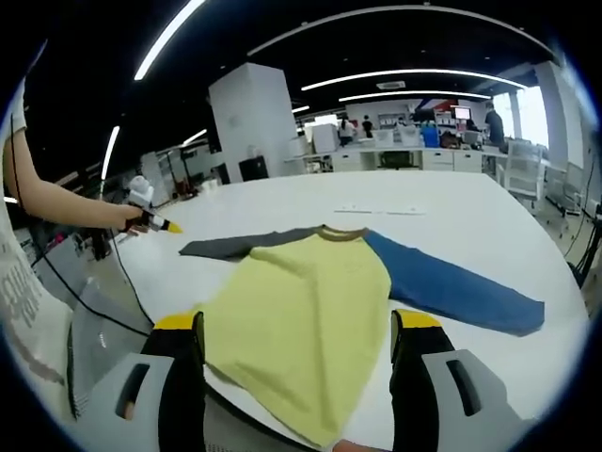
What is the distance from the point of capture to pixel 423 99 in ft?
17.03

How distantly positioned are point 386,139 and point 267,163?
1.81 m

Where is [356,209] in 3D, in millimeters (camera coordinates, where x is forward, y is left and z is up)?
(611, -189, 53)

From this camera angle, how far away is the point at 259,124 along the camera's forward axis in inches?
107.49

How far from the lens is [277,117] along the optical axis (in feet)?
9.95

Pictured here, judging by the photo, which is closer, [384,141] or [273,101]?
[384,141]

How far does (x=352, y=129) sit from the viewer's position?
421.1cm

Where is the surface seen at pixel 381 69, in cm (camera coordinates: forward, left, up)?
(336.0, -205.2, 379.5)

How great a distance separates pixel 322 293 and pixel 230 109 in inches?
136.52

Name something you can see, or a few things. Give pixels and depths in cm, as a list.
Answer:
- white table (451, 212): 44.9 cm
- long-sleeved shirt (310, 320): 26.7 cm

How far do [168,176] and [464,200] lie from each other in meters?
8.10

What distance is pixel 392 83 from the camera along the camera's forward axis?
4.44 m

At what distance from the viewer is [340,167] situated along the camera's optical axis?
2427 mm

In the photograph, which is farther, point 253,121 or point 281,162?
point 281,162

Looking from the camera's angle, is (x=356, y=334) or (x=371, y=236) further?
(x=371, y=236)

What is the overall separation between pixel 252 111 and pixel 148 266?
2886 mm

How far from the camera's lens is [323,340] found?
0.22 meters

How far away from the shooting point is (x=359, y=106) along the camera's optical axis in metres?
6.26
